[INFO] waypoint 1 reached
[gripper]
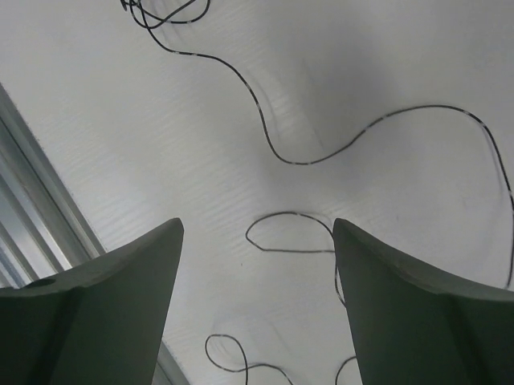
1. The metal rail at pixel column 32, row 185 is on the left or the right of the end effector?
left
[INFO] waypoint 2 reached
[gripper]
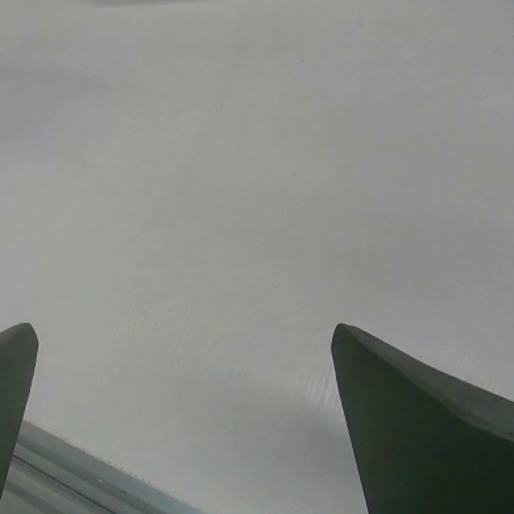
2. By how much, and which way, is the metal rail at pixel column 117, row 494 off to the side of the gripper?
left: 5.0 centimeters
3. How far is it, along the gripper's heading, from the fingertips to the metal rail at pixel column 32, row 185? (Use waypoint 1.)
8.9 centimeters
